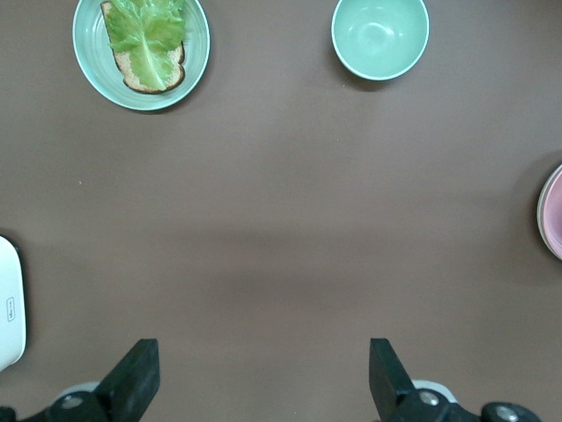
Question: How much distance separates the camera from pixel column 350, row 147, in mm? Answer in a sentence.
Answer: The range from the camera to pixel column 350, row 147 is 564mm.

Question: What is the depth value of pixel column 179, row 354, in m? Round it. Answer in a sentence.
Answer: Relative to the camera, pixel column 179, row 354 sits at a depth of 0.63m.

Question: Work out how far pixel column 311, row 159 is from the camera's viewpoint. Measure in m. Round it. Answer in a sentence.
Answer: In camera coordinates, pixel column 311, row 159 has a depth of 0.57m.

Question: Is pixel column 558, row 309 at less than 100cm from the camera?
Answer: Yes.

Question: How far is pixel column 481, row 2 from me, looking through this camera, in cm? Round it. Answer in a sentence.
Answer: The camera sees pixel column 481, row 2 at a depth of 53cm.

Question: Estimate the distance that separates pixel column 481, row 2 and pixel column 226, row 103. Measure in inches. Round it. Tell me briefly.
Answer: Straight-line distance, pixel column 481, row 2 to pixel column 226, row 103: 16in.

